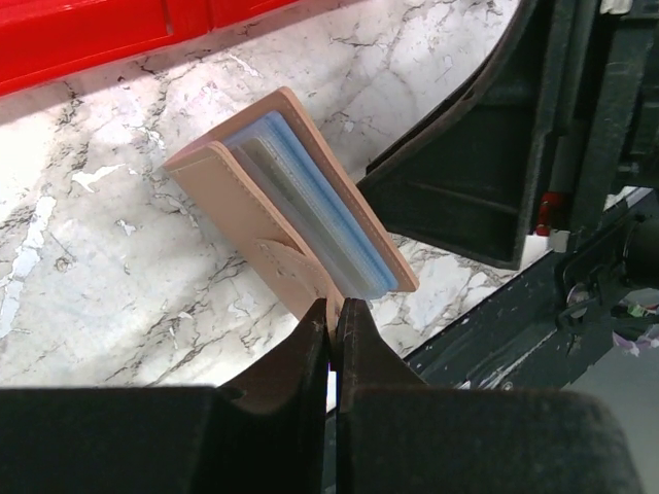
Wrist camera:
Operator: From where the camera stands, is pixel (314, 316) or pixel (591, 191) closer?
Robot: pixel (314, 316)
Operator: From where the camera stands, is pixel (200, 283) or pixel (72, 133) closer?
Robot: pixel (72, 133)
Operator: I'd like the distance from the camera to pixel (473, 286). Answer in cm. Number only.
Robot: 31.3
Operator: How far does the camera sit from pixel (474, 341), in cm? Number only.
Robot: 32.2
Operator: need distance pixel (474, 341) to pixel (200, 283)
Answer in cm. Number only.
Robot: 20.2
